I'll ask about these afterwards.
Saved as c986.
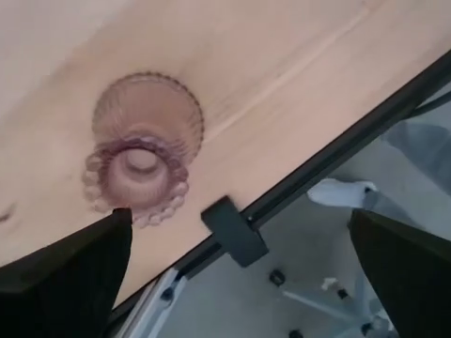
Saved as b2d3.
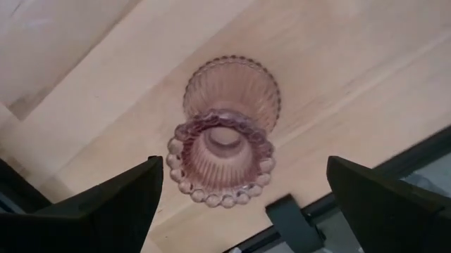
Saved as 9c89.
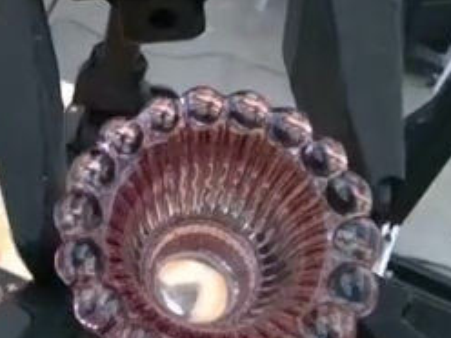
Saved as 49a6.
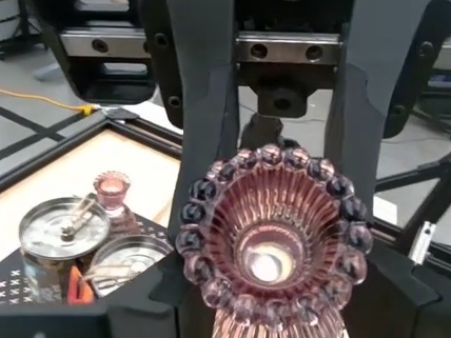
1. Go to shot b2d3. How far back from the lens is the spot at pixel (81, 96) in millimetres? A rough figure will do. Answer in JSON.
{"result_mm": 170}
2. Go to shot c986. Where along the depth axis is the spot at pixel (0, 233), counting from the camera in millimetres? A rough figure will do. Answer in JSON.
{"result_mm": 201}
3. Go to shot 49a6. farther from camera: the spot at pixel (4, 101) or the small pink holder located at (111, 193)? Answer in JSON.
{"result": "spot at pixel (4, 101)"}
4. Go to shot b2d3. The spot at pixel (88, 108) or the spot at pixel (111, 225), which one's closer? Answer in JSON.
{"result": "spot at pixel (111, 225)"}
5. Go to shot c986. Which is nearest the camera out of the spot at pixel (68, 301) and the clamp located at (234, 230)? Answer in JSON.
{"result": "spot at pixel (68, 301)"}
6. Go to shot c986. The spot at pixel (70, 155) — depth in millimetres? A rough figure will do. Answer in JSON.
{"result_mm": 189}
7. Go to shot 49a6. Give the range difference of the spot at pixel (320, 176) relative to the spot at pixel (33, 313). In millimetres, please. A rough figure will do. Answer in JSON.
{"result_mm": 43}
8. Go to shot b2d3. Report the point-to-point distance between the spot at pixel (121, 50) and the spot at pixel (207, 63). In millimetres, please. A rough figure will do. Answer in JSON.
{"result_mm": 60}
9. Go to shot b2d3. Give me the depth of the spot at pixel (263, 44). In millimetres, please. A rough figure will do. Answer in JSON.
{"result_mm": 149}
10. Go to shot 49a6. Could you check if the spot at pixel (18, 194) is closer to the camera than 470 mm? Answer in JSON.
{"result": false}
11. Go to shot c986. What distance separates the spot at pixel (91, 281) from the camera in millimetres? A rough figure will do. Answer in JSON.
{"result_mm": 76}
